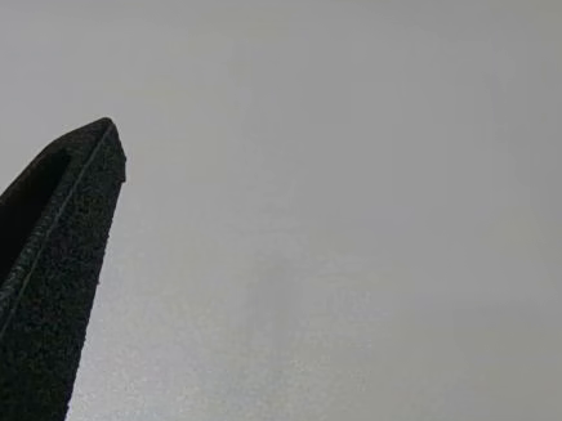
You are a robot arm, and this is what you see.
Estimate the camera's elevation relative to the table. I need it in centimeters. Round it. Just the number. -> 22
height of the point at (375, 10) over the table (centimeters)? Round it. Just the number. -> 0
